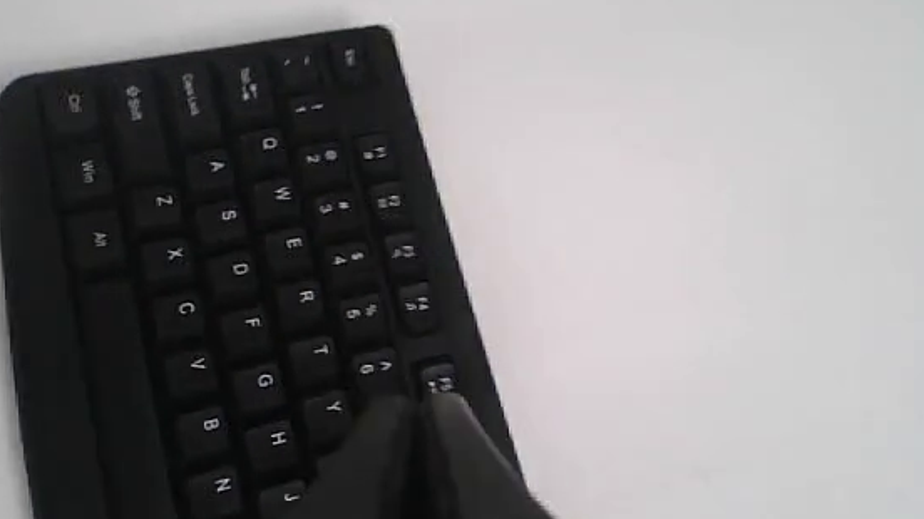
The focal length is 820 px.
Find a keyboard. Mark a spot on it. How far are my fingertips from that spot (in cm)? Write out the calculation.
Where the fingertips would meet: pixel (414, 498), depth: about 12.0 cm
Keyboard: pixel (231, 270), depth: about 26.7 cm
Forward = object depth - fingertip depth = 26.7 - 12.0 = 14.7 cm
Right of the fingertips: about -5.7 cm
Down from the fingertips: about -3.3 cm
Distance = sqrt(forward^2 + right^2 + down^2) = sqrt(14.7^2 + (-5.7)^2 + (-3.3)^2) = 16.1 cm
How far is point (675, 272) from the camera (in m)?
0.322
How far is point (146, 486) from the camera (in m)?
0.245
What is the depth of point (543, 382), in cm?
29.9
